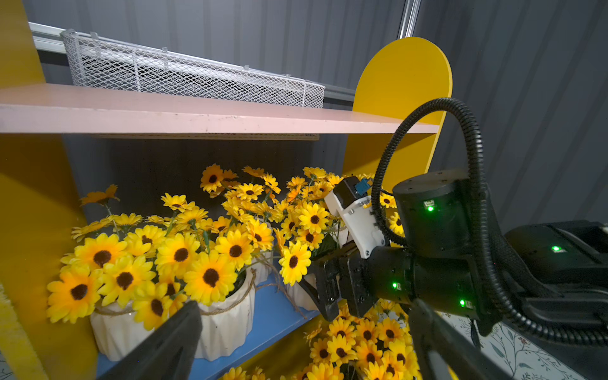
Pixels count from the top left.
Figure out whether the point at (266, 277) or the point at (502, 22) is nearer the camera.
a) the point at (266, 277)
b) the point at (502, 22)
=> a)
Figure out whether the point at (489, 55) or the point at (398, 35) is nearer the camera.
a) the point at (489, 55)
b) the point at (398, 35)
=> a)
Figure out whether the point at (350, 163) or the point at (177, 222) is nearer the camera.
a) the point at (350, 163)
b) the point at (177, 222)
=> b)
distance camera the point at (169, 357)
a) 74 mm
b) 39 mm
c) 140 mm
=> a)
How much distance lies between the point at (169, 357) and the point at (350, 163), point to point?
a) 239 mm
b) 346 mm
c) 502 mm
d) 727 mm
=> c)
